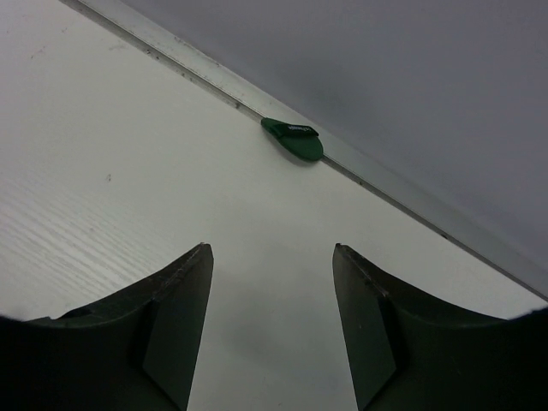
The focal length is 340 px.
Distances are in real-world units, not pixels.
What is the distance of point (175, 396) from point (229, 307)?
108 millimetres

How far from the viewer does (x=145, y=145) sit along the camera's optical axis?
0.22m

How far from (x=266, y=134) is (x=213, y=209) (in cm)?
6.8

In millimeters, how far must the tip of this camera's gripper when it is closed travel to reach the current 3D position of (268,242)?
72

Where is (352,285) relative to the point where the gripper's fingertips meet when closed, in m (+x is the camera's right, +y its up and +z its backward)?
(0.026, -0.005, 0.041)

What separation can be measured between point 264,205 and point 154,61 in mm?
131

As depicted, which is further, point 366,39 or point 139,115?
point 139,115

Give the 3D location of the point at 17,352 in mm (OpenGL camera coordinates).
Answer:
(-33, -19, -44)

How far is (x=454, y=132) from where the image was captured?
0.687 feet

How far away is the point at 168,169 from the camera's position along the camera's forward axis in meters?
0.22

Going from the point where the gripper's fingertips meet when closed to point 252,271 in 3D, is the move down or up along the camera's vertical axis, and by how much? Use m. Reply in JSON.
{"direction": "down", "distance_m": 0.021}

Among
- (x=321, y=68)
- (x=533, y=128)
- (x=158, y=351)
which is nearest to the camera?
(x=158, y=351)

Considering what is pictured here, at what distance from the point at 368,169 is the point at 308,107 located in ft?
0.22

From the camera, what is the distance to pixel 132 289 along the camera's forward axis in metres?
0.09

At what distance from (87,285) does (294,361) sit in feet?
0.42

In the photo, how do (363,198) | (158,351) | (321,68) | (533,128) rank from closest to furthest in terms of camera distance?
(158,351) < (533,128) < (321,68) < (363,198)

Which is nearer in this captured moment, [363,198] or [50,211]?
[50,211]

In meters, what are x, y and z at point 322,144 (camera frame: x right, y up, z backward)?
(0.039, 0.045, -0.255)

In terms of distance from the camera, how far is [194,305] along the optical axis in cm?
11.8

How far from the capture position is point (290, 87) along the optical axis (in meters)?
0.24

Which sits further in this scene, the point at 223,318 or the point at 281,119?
the point at 281,119

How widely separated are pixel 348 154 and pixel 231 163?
9.1 cm

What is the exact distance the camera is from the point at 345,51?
203 millimetres

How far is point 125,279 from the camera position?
0.642ft

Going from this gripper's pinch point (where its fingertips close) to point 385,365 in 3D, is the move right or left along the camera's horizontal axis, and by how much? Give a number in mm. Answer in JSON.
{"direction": "right", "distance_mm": 26}

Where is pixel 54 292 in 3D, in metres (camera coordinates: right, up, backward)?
(-0.120, -0.049, -0.186)

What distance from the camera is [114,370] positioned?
0.203 feet
